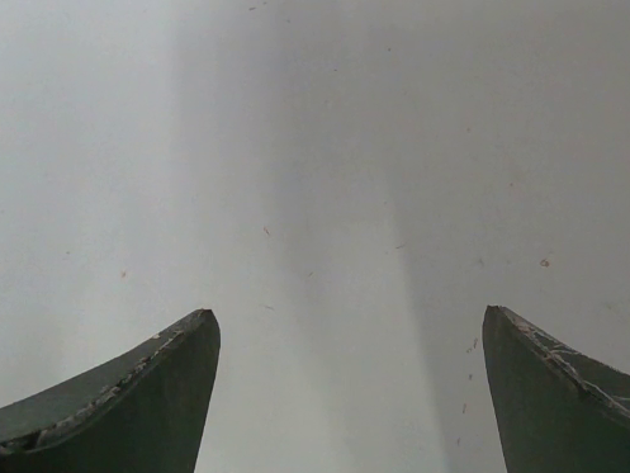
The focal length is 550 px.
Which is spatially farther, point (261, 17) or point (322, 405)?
point (261, 17)

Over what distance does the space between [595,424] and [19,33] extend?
39.8cm

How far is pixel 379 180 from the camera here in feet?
0.986

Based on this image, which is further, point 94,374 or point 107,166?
point 107,166

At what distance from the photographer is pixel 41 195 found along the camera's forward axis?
0.314 m

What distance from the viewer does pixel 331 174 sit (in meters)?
0.304

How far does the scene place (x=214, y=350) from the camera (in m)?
0.149

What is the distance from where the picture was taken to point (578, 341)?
0.256 metres

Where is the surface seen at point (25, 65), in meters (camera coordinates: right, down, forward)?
(-0.177, -0.105, 0.352)

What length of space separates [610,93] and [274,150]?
200 millimetres

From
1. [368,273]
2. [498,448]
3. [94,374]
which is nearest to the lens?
[94,374]

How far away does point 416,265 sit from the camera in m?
0.279

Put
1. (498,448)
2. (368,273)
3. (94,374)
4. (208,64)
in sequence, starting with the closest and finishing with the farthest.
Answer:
(94,374) → (498,448) → (368,273) → (208,64)

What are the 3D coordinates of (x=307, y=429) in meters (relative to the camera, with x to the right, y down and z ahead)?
(-0.003, 0.090, 0.252)

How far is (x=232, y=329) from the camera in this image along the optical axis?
274 millimetres

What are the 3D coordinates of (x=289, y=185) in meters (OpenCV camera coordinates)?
(-0.013, -0.028, 0.304)

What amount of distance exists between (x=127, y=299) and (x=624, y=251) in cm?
25.8

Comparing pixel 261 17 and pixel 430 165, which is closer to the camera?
pixel 430 165

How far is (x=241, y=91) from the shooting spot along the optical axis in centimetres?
33.2

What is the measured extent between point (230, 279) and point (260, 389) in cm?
5.9

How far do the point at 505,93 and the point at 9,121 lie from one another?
11.53 inches

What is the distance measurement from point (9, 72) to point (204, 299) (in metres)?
0.199

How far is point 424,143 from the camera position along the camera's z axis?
1.009ft
